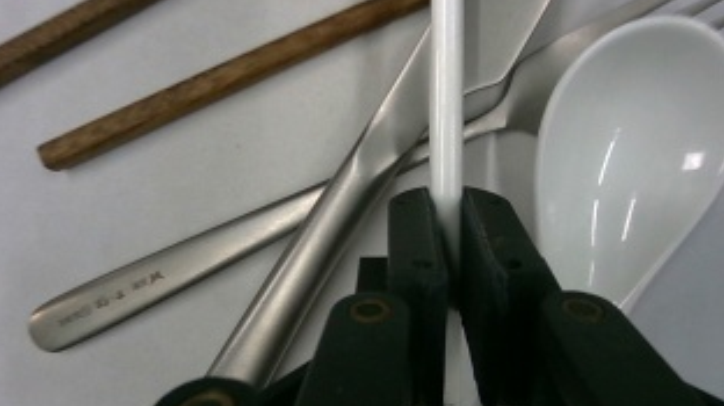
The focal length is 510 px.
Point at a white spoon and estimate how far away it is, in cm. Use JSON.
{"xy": [636, 149], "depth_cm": 11.0}
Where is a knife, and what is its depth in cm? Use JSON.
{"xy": [377, 165], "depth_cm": 11.4}
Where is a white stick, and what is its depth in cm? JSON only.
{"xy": [449, 56], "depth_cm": 9.2}
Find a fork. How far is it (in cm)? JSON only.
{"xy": [261, 230], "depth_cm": 12.5}
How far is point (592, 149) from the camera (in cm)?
11.1
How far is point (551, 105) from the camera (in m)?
0.109
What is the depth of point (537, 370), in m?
0.069
